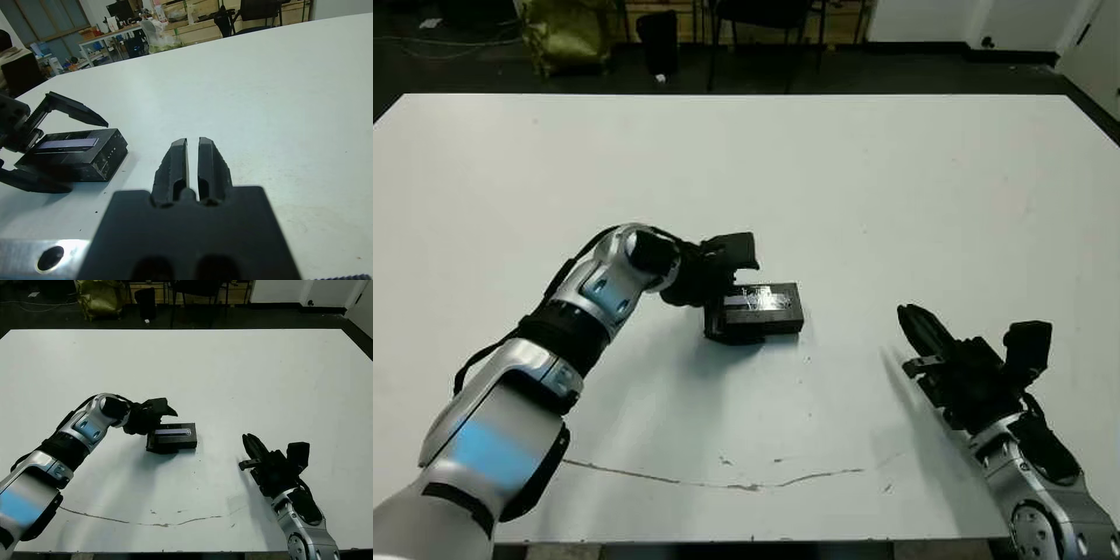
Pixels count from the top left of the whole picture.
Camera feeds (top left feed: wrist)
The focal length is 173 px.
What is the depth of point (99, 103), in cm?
37.5
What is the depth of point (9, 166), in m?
0.26
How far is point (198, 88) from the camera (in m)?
0.31
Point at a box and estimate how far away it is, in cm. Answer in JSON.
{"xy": [87, 160], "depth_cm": 16.7}
